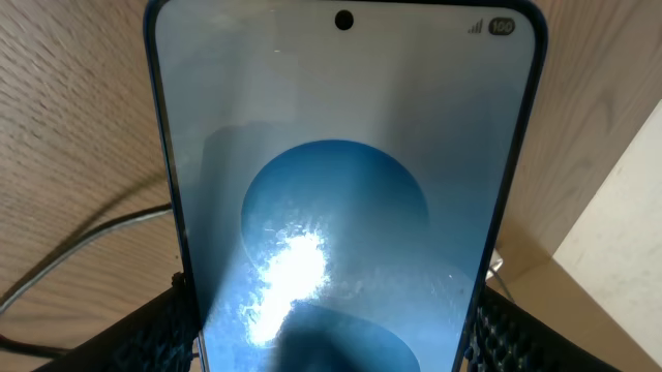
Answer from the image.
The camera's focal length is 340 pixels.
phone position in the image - (340, 156)
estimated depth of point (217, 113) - 7 cm
